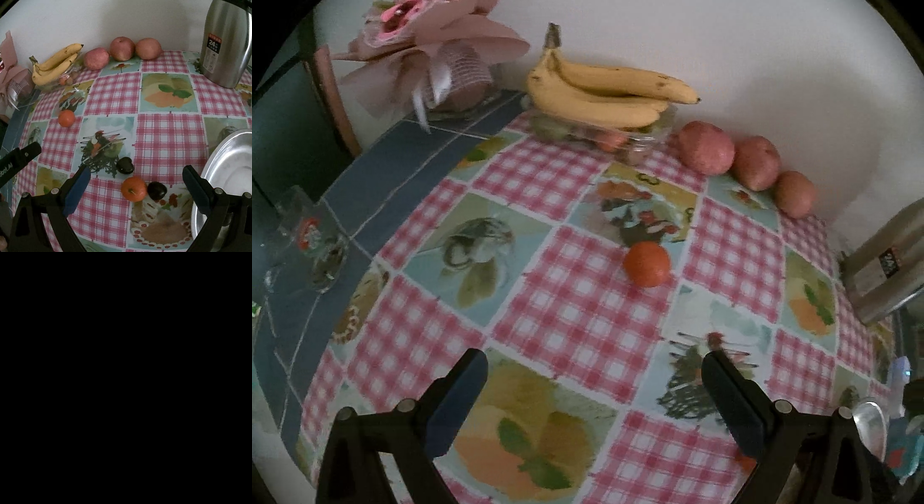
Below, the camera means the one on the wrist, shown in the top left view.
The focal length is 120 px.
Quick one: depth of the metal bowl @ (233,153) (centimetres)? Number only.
13.6
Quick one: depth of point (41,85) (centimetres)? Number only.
30.5
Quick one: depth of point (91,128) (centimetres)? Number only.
23.3
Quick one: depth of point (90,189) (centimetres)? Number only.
17.7
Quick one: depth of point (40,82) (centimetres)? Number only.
29.8
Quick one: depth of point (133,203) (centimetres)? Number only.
15.2
